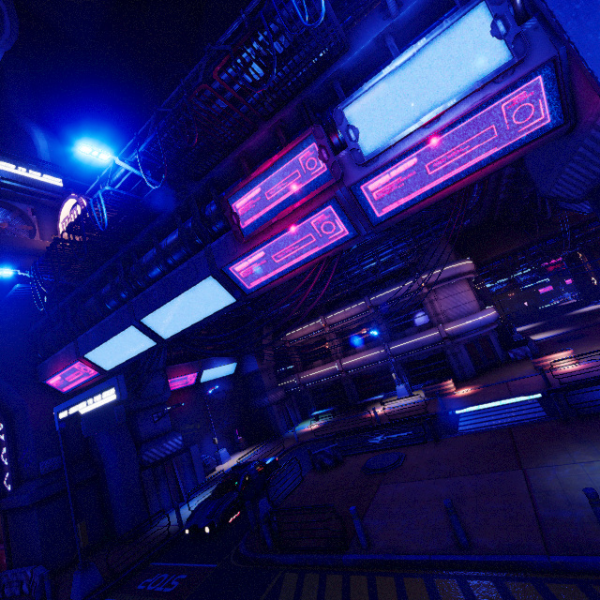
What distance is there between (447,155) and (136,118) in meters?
52.0

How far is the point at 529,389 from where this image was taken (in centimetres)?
1680

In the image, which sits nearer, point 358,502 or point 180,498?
point 358,502

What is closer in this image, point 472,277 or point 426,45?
point 426,45

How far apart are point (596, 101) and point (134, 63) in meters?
58.8

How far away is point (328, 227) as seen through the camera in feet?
28.8

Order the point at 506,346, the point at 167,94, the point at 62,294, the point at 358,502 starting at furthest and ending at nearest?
the point at 167,94, the point at 506,346, the point at 62,294, the point at 358,502

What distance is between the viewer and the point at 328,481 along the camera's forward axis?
46.0ft

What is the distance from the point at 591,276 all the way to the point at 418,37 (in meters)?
50.4

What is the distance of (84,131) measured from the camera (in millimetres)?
42938

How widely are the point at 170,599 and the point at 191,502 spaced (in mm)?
8877

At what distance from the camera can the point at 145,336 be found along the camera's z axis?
1320cm

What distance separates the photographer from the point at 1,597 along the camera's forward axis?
13945 millimetres

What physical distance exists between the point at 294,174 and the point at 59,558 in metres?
21.1

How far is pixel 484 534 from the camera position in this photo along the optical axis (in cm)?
754

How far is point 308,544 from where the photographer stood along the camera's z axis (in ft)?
31.9

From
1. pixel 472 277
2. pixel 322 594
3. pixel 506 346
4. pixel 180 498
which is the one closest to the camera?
pixel 322 594

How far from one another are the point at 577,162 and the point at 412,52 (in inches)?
203

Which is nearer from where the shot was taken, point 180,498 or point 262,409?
point 180,498

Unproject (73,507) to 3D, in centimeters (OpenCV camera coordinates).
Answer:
(-929, 852, 1230)

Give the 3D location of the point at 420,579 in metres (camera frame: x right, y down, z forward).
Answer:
(2.86, 6.65, 7.13)

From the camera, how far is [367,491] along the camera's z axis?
1177 cm

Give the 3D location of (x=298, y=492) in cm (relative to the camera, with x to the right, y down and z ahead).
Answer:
(-7, 897, 1396)
